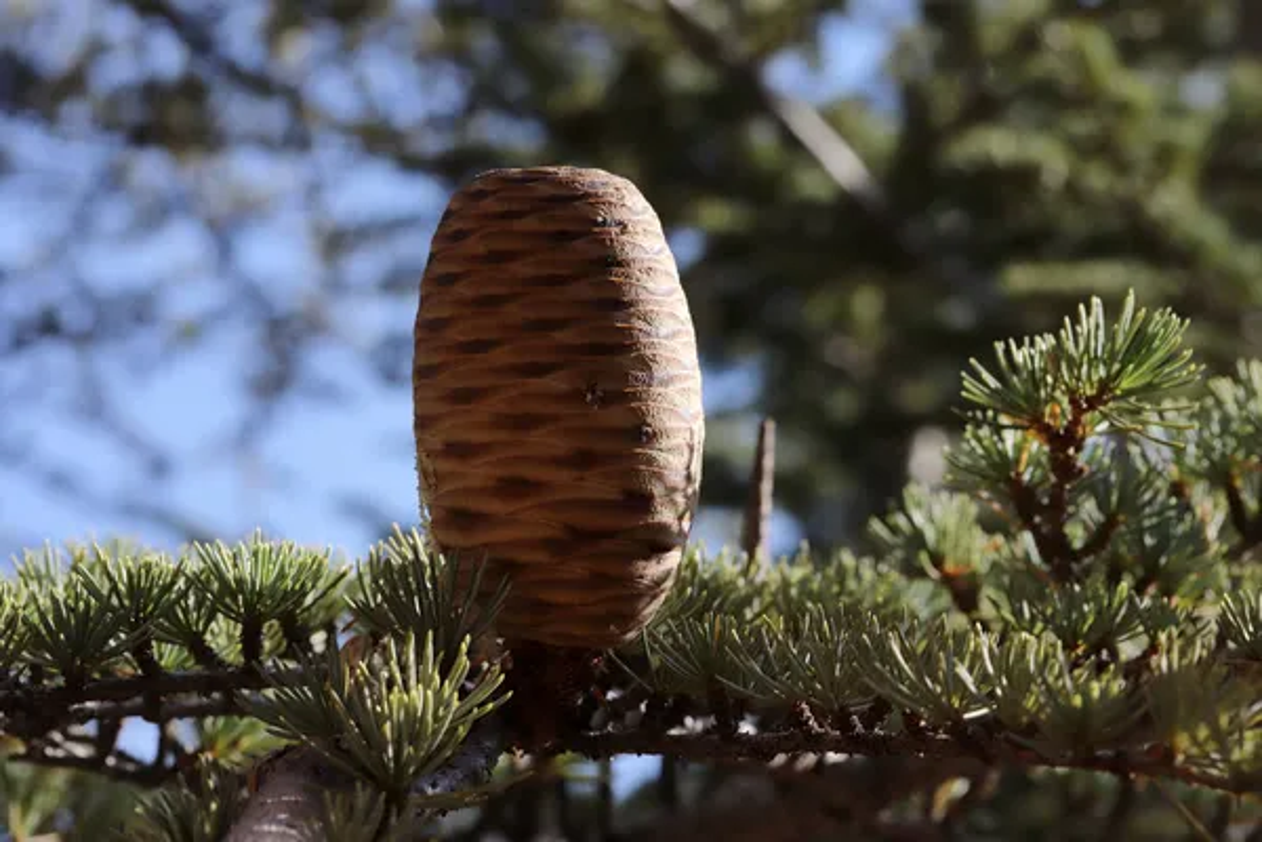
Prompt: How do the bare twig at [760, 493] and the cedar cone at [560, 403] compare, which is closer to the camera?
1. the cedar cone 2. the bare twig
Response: 1

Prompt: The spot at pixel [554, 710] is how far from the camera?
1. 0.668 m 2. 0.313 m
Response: 2

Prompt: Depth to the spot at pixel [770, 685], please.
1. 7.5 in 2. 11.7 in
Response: 2

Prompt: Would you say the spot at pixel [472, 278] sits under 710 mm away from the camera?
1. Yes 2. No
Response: 1

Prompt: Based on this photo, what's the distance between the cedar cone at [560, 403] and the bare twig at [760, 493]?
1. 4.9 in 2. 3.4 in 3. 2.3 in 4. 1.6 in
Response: 1

